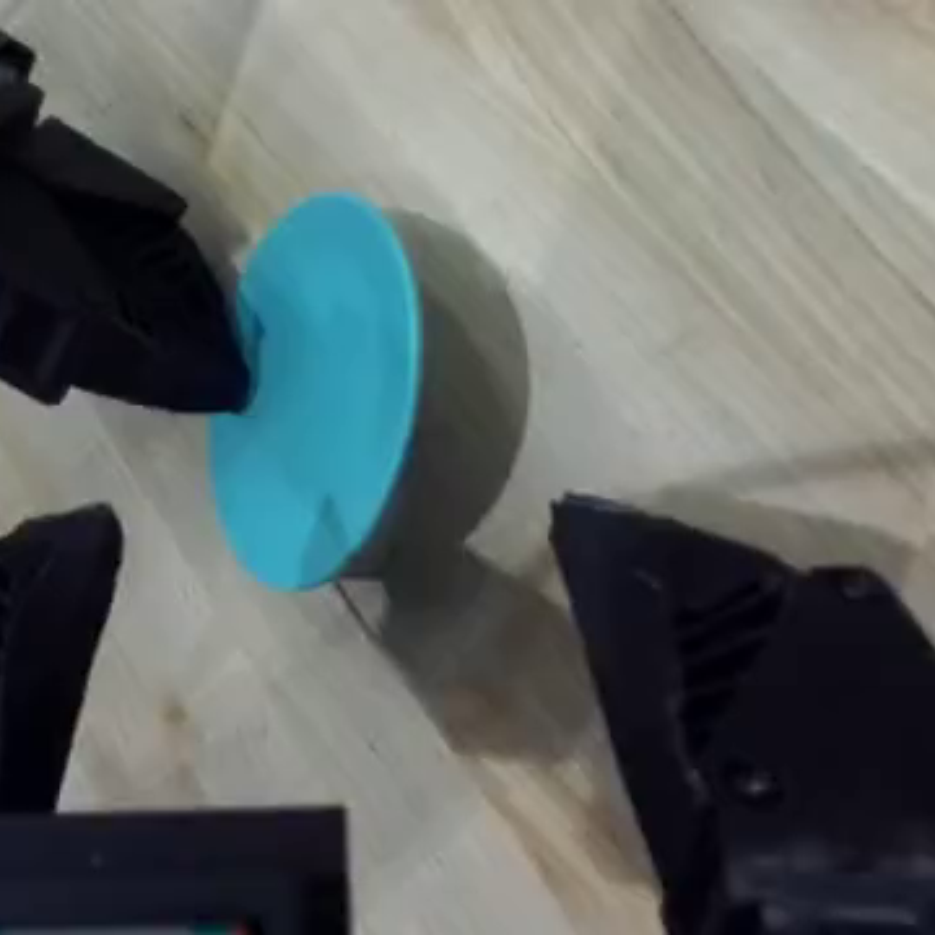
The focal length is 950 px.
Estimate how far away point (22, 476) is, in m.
0.378
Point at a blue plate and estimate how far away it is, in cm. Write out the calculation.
Position in the image: (310, 453)
Endpoints: (278, 588), (359, 199)
Span in pixels = sqrt((359 - 278)**2 + (588 - 199)**2) = 397 px
Actual span ~ 11.4 cm
Depth = focal length * actual span / span in pixels = 950 * 11.4 / 397 = 27.3 cm
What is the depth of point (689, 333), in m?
0.246
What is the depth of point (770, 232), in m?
0.236
